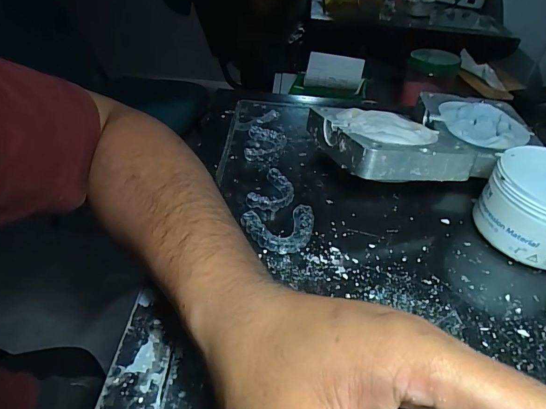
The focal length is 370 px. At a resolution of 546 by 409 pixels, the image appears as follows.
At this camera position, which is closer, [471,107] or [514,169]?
[514,169]

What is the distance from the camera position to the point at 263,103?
0.471m

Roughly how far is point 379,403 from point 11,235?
4.459 feet

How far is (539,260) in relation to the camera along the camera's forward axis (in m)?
0.287

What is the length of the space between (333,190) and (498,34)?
30.20 inches

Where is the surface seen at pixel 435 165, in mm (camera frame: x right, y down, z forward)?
(134, -32, 302)

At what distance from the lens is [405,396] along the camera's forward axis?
4.31 inches

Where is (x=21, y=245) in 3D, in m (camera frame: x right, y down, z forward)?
(-0.786, 0.126, 1.153)

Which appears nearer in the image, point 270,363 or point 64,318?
point 270,363

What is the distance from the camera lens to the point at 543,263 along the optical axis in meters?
0.288

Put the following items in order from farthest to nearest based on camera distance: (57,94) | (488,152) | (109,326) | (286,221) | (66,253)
1. (66,253)
2. (109,326)
3. (488,152)
4. (286,221)
5. (57,94)

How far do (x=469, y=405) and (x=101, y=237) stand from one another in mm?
1231

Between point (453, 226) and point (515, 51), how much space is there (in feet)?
2.637

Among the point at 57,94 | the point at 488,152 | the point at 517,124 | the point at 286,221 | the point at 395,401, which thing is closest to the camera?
the point at 395,401

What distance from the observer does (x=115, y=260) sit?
1.156 metres

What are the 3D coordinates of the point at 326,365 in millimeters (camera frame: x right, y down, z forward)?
(17, 51, 119)

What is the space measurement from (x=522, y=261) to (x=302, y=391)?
259 mm

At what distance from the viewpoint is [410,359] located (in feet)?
0.361

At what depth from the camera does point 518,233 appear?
0.286m

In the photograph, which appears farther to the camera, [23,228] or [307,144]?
[23,228]

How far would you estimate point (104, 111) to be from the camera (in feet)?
0.966

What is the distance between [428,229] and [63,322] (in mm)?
1054

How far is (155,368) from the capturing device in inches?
8.62
